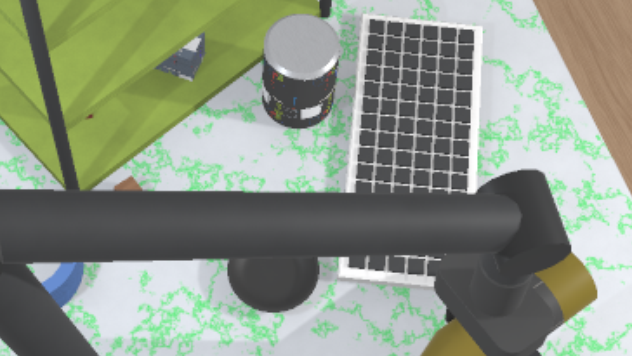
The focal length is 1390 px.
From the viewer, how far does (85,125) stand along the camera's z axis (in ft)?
4.573

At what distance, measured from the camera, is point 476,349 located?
1.204m

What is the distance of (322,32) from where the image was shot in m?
1.342

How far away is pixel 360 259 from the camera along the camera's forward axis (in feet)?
4.400

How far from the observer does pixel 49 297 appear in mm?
896

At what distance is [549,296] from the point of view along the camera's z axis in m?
1.225

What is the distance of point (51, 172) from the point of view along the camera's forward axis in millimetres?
1377

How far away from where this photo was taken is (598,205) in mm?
1398

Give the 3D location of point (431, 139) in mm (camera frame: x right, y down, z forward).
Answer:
(117, -39, 1402)

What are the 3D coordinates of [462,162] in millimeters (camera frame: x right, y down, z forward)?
(147, -16, 1393)

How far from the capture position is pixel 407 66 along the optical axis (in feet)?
4.717

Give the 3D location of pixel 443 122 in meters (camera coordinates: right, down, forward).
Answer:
(0.130, -0.056, 1.411)
